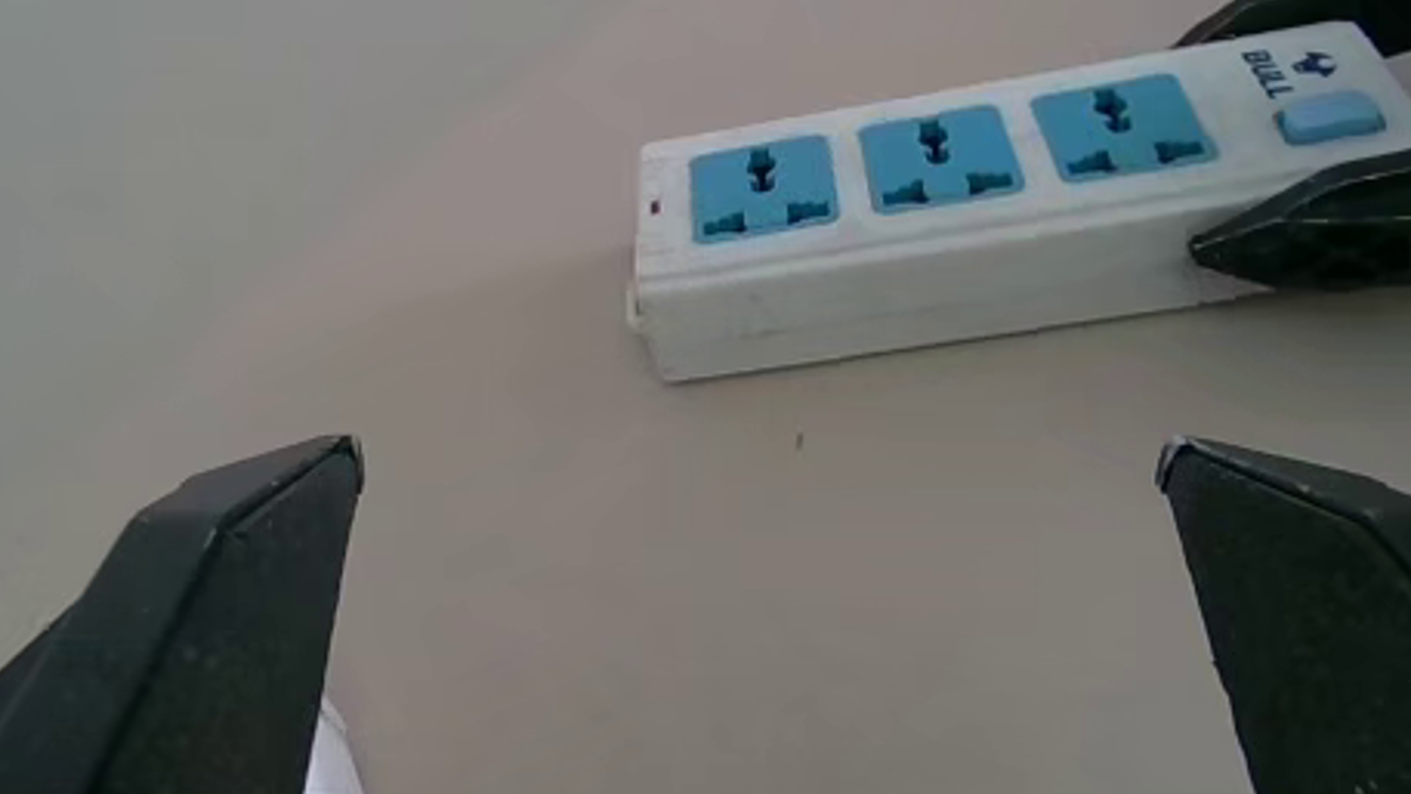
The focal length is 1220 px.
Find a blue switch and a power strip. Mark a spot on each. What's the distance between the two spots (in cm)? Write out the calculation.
Blue switch: pixel (1326, 118), depth ≈ 25.5 cm
Power strip: pixel (1017, 205), depth ≈ 26.2 cm
Gap in the image plane ≈ 6.6 cm
Depth gap = 26.2 - 25.5 = 0.7 cm
Distance = √(gap in the image plane² + depth gap²) = √(6.6² + 0.7²) = 6.6 cm
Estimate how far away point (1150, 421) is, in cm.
25.7
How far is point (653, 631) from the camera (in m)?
0.248
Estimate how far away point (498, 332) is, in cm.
31.8
